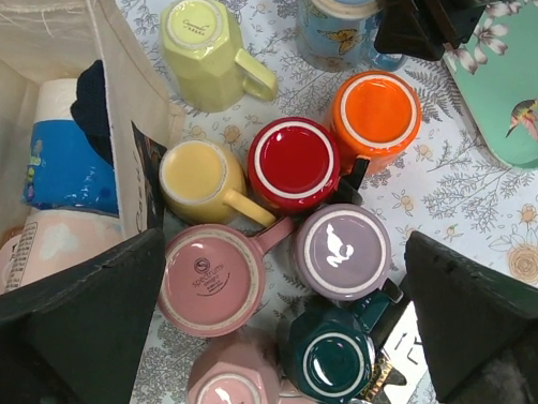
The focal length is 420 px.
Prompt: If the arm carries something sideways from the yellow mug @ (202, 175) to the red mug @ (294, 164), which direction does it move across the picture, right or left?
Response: Right

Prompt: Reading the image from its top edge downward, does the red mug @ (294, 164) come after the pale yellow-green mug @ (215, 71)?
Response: Yes

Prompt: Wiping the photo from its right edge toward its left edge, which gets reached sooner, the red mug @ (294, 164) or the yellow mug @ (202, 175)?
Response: The red mug

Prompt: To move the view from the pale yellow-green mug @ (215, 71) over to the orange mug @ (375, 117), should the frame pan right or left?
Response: Right

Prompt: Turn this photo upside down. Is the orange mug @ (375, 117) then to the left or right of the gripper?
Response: Left

